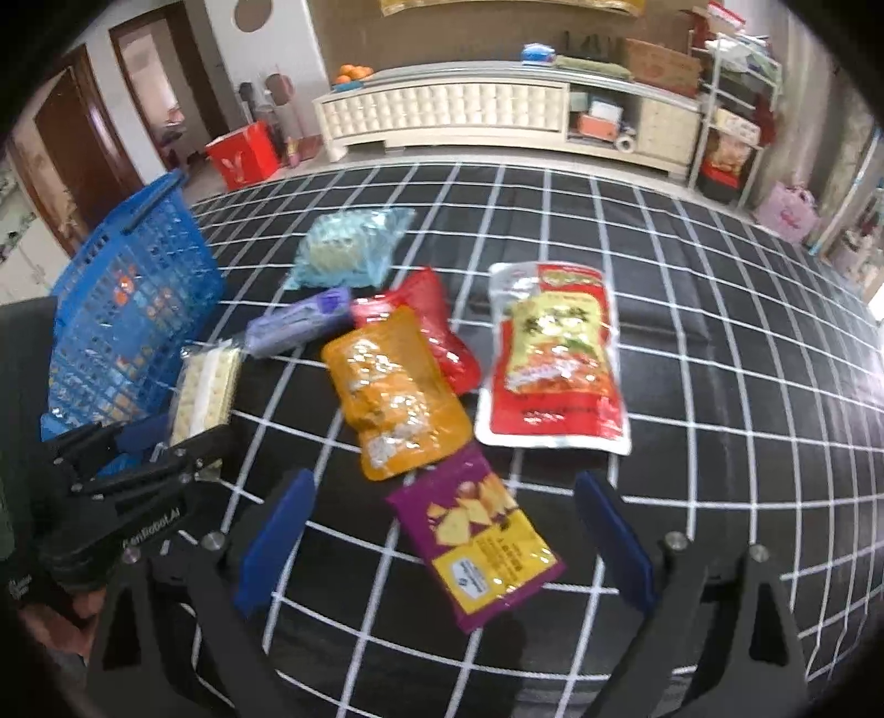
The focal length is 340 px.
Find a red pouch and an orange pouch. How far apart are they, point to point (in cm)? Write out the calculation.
Red pouch: at (437, 326), depth ≈ 19.4 cm
Orange pouch: at (398, 398), depth ≈ 17.9 cm
Offset across the image ≈ 4.5 cm
Depth offset = 19.4 − 17.9 = 1.5 cm
Total distance = √(offset across the image² + depth offset²) = √(4.5² + 1.5²) = 4.7 cm
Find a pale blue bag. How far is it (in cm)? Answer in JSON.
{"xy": [348, 249], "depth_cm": 22.6}
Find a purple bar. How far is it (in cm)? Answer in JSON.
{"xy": [299, 326], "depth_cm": 20.5}
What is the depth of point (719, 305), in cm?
19.7
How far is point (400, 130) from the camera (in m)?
1.245
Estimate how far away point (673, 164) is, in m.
1.023
